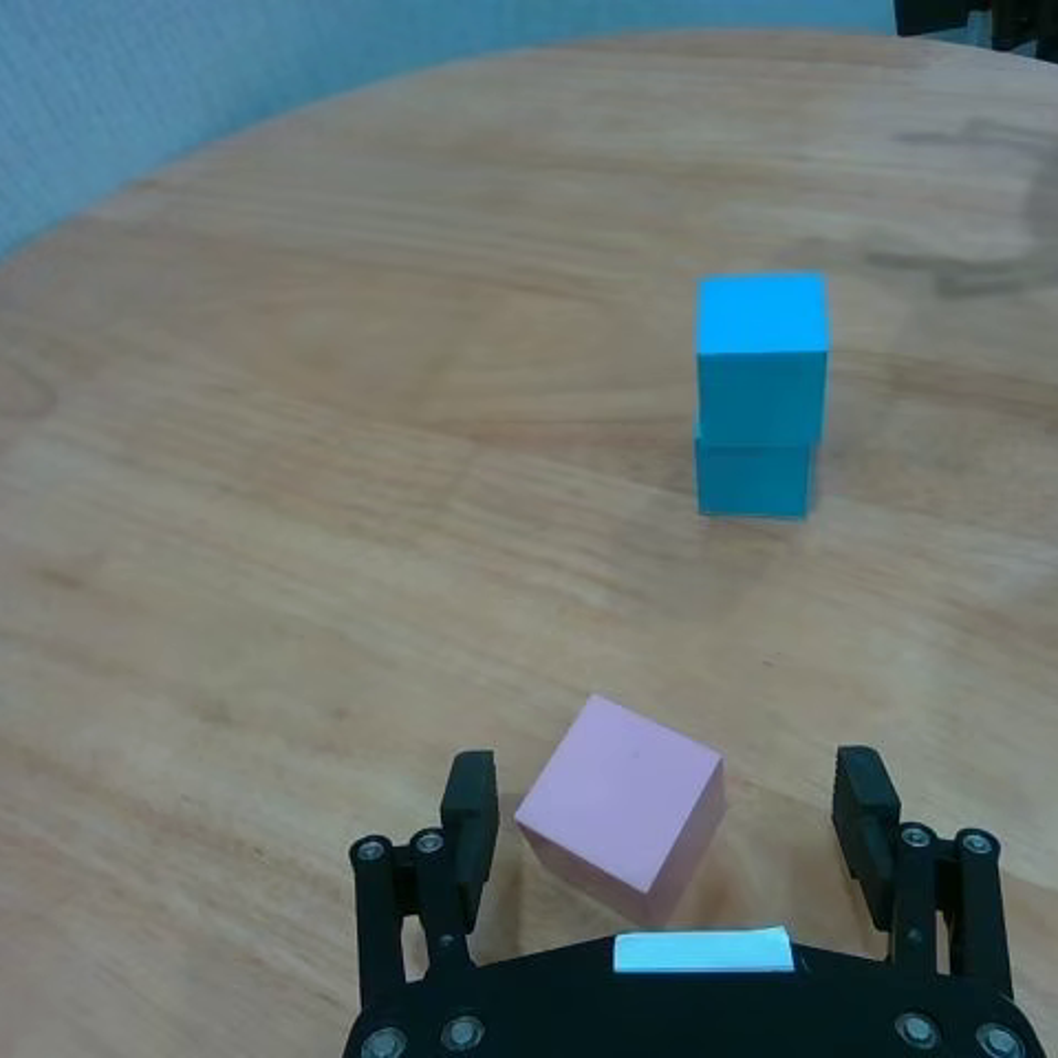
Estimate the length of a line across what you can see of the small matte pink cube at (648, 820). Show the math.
Physical size ~ 3.8 cm
Edge pixels: (550, 759), (703, 855)
Size in pixels = sqrt((703 - 550)**2 + (855 - 759)**2) = 181 px
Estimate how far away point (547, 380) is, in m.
0.290
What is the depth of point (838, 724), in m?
0.201
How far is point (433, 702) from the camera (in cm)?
21.8
